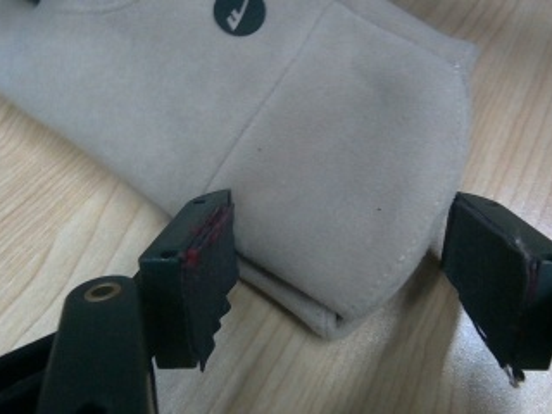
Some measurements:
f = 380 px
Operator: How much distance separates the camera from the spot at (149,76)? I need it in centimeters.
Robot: roughly 10.9 cm
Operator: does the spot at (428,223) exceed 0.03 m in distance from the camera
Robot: yes
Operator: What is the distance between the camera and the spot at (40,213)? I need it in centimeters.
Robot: roughly 12.3 cm
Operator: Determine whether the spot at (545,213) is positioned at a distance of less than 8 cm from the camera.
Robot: no
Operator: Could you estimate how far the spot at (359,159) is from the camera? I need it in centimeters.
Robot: roughly 9.2 cm
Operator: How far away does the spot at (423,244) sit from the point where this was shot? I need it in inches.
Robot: roughly 3.2 in
